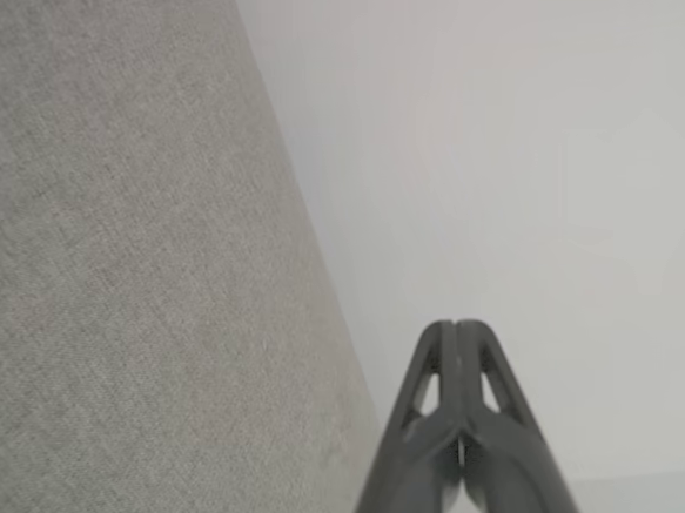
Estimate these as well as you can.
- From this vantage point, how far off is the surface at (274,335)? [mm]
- 337 millimeters
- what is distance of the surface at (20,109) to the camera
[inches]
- 8.0 inches
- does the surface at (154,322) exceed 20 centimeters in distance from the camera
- yes
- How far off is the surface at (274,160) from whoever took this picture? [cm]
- 38.3 centimeters
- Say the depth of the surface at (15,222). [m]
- 0.197 meters
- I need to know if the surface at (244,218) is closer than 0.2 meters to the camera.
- no
